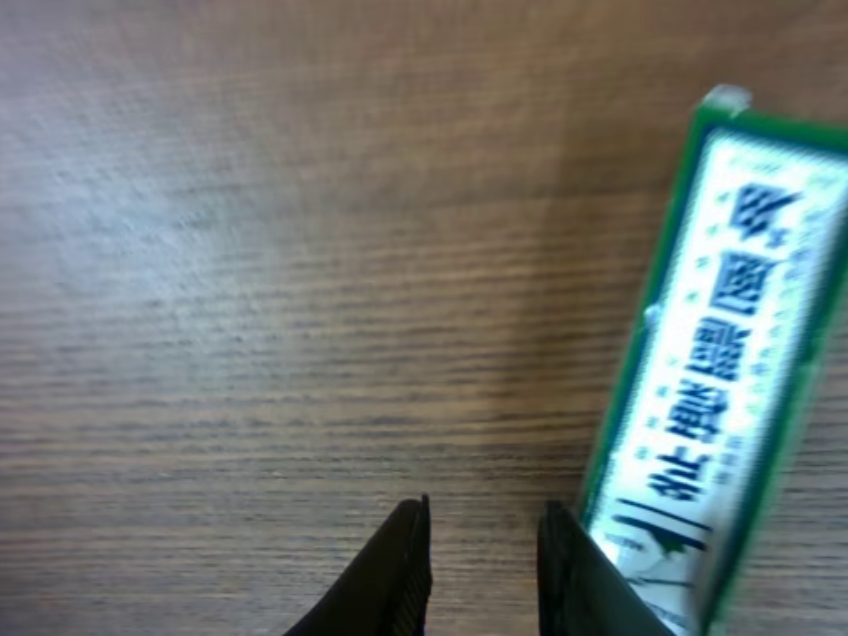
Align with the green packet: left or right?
right
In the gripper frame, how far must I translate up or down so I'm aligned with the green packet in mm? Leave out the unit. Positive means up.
+53
